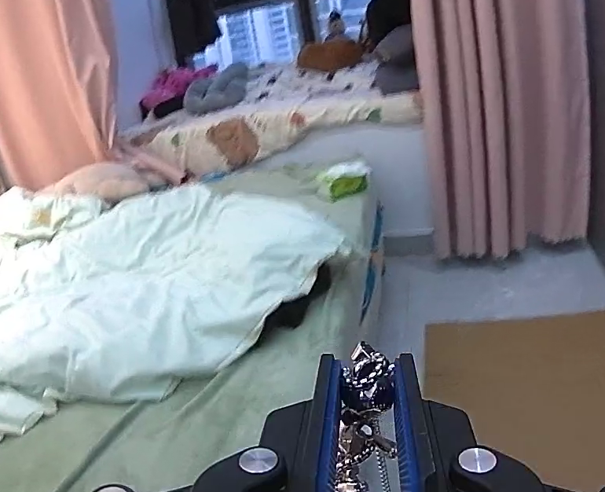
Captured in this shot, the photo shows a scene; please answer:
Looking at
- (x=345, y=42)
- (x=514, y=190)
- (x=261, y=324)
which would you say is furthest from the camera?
(x=345, y=42)

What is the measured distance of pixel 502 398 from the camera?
118.8cm

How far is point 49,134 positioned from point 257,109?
3.256ft

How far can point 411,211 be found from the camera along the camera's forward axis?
188.0 centimetres

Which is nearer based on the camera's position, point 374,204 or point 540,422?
point 540,422

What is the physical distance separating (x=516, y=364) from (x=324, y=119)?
43.67 inches

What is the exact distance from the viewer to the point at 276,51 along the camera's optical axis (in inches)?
104.51

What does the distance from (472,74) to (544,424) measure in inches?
43.46

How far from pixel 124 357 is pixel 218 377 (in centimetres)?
17.5

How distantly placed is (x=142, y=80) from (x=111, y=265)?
5.272ft

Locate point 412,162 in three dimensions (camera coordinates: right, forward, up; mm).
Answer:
(412, 1781, 319)

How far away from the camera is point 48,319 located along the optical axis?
3.046 ft

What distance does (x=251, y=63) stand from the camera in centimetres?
268.2

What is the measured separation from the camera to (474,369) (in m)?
1.314

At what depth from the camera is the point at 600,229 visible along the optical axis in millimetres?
1548

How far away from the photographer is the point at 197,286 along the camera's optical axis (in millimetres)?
973

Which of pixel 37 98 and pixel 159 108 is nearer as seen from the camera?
pixel 37 98

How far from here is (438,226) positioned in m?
1.771

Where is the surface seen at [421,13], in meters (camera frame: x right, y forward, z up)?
(0.370, 1.411, 0.760)

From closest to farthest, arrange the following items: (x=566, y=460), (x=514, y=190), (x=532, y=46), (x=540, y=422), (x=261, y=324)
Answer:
(x=261, y=324), (x=566, y=460), (x=540, y=422), (x=532, y=46), (x=514, y=190)

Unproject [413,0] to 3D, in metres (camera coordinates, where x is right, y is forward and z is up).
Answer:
(0.347, 1.419, 0.813)

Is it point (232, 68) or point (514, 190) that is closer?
point (514, 190)

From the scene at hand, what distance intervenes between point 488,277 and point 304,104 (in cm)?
96.7
